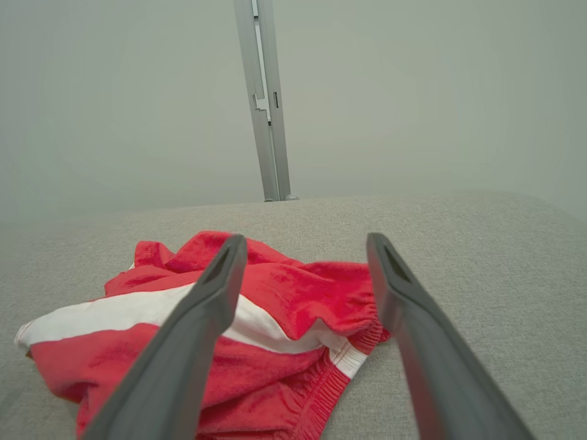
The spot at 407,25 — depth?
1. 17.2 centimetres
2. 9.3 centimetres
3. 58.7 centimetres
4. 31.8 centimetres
3.

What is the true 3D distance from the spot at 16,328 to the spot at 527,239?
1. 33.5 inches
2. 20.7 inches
2.

